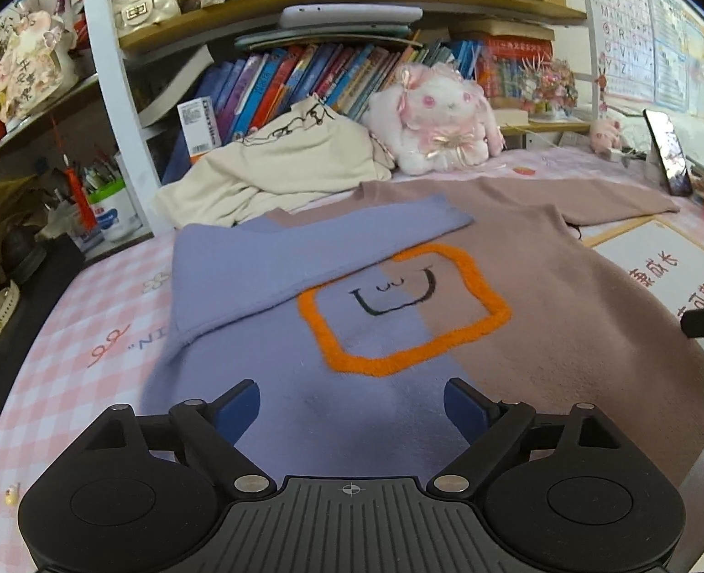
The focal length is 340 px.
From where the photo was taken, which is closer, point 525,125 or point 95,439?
point 95,439

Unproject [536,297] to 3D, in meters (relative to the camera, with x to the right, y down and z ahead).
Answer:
(0.136, 0.007, 0.225)

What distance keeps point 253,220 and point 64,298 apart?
1.102ft

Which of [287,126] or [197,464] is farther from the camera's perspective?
[287,126]

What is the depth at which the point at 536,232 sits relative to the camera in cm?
29.5

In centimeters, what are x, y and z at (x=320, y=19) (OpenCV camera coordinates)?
(-4.7, -39.9, 39.3)

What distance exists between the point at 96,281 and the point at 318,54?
0.507 m

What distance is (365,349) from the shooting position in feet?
0.701

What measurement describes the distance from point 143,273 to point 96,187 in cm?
33.7

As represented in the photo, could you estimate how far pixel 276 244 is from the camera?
33.7 centimetres

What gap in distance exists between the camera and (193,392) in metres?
0.205

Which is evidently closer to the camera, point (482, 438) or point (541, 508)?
point (541, 508)

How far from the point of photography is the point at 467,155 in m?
0.480

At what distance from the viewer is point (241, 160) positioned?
1.486ft

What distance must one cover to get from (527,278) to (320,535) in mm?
250

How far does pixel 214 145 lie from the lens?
0.471m

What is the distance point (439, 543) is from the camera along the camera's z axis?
0.042 m

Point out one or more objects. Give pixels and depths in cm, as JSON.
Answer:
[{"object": "sweater", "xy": [557, 334], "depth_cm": 19.4}, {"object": "cream garment", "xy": [283, 169], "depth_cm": 46.2}, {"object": "bookshelf", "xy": [333, 78], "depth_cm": 50.5}, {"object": "pink checked cloth", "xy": [78, 352], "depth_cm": 27.0}]
